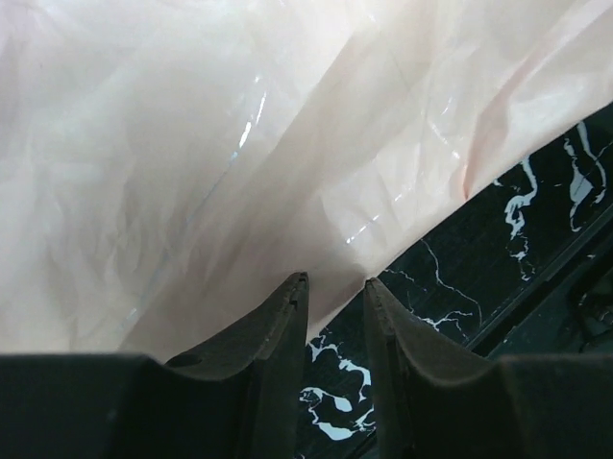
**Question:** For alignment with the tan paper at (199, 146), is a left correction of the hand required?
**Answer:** yes

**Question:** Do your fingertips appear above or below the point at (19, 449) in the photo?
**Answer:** above

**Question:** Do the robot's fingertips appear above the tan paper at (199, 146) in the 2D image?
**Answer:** no

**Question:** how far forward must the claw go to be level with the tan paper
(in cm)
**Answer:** 1.4 centimetres

